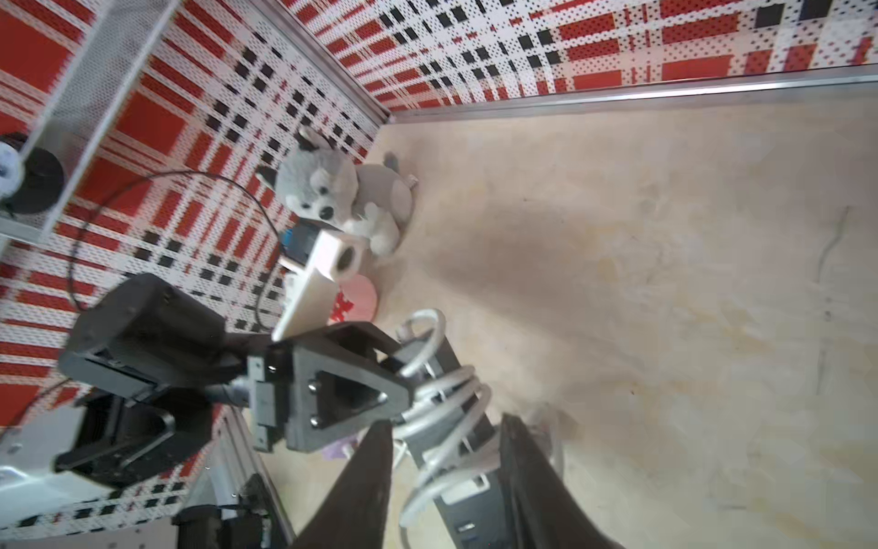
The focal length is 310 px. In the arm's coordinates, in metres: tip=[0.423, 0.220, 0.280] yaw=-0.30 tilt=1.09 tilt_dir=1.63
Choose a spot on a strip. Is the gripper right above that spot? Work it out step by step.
Strip: at (468, 508)
Where the gripper would land: (604, 456)
Error right in the picture ≈ -0.060 m
Error up in the picture ≈ -0.029 m
Picture right, in the arm's axes = (cos(yaw), sin(yaw)) = (cos(-0.30), sin(-0.30)) = (0.955, -0.296)
Picture up, in the arm's axes = (-sin(yaw), cos(yaw)) = (0.296, 0.955)
Move = error right × picture right + error up × picture up = -0.060 × (0.955, -0.296) + (-0.029) × (0.296, 0.955) = (-0.066, -0.010) m
Target = tip + move = (0.423, 0.220) + (-0.066, -0.010) = (0.357, 0.210) m
Length of the move = √((-0.066)² + (-0.010)²) = 0.067 m
Lined up (within 0.02 m)? 0.067 ≥ 0.02, so no
